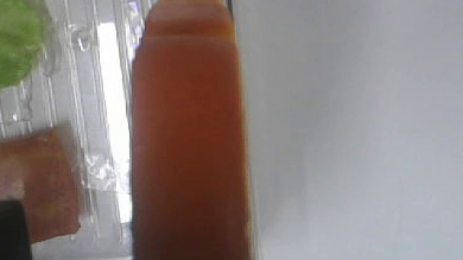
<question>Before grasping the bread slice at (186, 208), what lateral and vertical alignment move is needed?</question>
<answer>11 mm to the left, 20 mm up.</answer>
